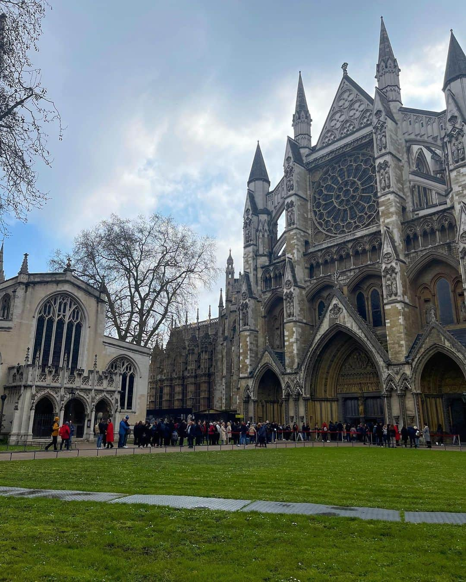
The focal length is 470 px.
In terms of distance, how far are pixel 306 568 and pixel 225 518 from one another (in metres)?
1.96

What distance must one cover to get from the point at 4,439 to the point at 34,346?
5.91 meters

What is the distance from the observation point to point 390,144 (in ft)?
103

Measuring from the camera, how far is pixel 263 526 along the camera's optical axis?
5.90 metres

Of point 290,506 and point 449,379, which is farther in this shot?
point 449,379

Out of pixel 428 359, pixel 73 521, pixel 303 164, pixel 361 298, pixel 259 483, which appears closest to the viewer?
pixel 73 521

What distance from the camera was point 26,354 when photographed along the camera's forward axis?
26688mm

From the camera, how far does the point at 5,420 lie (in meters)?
25.8

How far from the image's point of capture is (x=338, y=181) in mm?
36750

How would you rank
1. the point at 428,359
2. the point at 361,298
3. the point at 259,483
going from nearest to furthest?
1. the point at 259,483
2. the point at 428,359
3. the point at 361,298

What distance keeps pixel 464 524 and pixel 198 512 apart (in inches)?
138

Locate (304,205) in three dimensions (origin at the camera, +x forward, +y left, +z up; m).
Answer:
(37.97, -5.79, 6.94)

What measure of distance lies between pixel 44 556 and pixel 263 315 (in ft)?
110

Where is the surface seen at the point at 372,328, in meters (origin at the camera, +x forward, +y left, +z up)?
(30.52, -9.06, -2.43)

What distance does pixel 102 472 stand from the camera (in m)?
11.1

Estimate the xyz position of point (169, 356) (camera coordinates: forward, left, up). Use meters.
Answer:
(58.88, 7.94, -8.27)

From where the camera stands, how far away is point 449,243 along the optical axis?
2762 centimetres

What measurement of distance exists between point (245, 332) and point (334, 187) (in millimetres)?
13413

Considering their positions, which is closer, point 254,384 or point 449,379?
point 449,379

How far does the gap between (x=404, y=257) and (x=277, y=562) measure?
27.4 m

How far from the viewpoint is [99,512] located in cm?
649

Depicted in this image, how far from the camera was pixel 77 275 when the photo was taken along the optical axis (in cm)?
3653

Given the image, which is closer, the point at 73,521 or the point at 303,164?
the point at 73,521
